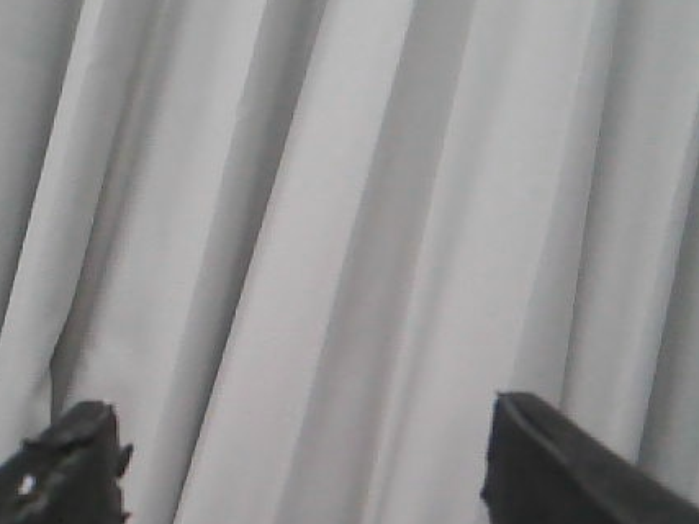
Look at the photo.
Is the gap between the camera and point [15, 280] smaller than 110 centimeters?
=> Yes.
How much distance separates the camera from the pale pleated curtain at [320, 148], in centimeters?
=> 67.6 centimeters.
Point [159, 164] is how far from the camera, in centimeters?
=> 68.1 centimeters.
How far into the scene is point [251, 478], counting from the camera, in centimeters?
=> 66.8 centimeters.
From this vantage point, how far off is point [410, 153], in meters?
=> 0.716 meters.
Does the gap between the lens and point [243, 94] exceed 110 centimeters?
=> No.
